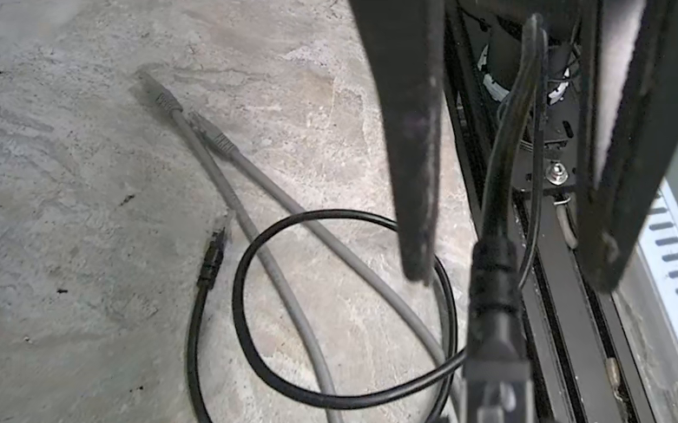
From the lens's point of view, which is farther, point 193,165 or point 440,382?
point 193,165

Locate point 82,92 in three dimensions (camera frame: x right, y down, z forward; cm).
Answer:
(-17.7, -8.5, 47.1)

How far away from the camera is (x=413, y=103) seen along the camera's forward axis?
85mm

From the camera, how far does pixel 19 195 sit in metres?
0.432

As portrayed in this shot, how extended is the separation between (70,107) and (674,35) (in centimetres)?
45.5

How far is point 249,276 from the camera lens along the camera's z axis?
0.389m

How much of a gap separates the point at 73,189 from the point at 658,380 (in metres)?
0.379

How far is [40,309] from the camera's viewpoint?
39.3 centimetres

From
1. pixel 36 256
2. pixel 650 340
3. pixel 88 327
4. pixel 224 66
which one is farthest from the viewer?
pixel 224 66

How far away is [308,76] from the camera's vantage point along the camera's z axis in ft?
1.514

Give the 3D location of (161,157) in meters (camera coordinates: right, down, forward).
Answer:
(-0.113, -0.038, 0.436)

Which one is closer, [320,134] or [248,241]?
[248,241]

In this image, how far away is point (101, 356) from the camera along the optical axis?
1.230 feet

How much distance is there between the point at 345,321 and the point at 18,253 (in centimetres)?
19.7

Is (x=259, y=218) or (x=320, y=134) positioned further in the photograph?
(x=320, y=134)

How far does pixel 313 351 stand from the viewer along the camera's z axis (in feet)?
1.182

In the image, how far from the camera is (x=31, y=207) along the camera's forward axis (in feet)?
1.398

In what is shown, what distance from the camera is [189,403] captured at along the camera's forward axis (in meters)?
0.357

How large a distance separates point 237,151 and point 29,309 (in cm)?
13.7

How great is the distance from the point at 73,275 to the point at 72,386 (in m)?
0.062

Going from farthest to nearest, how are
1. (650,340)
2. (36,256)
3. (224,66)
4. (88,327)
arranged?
(224,66) > (36,256) > (88,327) > (650,340)

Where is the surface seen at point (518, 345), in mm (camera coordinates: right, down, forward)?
(30, 21, 96)

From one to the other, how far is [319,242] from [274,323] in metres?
0.052
